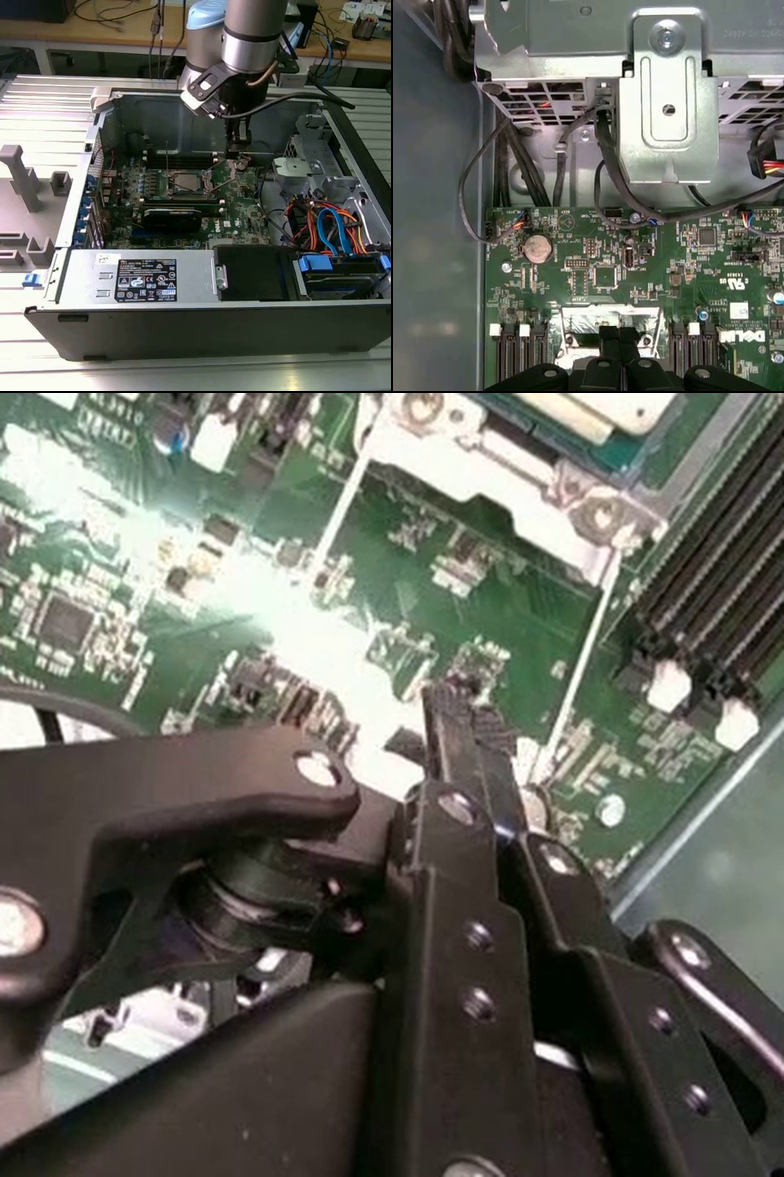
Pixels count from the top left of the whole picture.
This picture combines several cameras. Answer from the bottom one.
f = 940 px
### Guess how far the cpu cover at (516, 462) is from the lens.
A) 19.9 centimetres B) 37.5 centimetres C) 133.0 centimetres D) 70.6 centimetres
A

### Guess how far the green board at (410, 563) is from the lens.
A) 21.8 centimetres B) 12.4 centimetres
A

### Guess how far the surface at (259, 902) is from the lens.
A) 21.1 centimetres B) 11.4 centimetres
B

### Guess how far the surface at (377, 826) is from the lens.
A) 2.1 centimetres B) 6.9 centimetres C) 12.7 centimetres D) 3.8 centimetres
C

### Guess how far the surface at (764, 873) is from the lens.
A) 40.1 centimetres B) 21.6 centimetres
B

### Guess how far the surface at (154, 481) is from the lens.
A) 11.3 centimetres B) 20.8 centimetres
B

